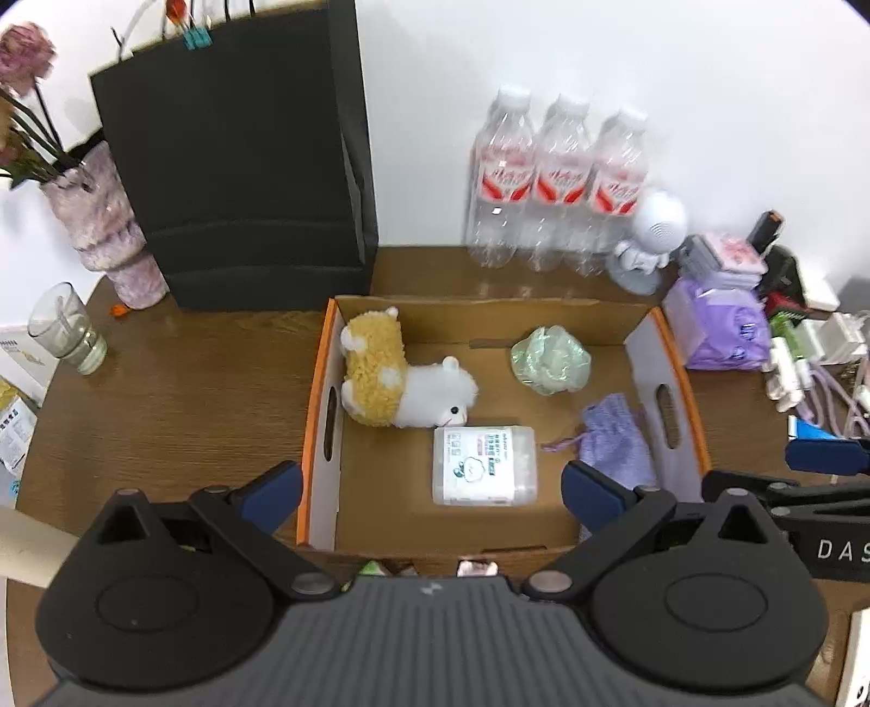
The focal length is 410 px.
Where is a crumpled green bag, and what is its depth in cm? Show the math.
Position in the image: (551, 359)
Opposite edges: (529, 334), (572, 392)
Span in the image = sqrt((572 - 529)^2 + (392 - 334)^2) = 72 px
Actual span ≈ 6.8 cm
Distance = focal length * actual span / span in the image = 410 * 6.8 / 72 = 38.7 cm
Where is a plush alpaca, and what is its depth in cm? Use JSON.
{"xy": [403, 384], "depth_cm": 34.2}
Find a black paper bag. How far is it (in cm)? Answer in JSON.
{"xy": [240, 163], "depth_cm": 29.7}
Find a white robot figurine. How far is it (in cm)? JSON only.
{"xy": [650, 240], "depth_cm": 42.4}
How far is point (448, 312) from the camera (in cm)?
38.6
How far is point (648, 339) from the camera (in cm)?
38.2
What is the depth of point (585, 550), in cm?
6.8
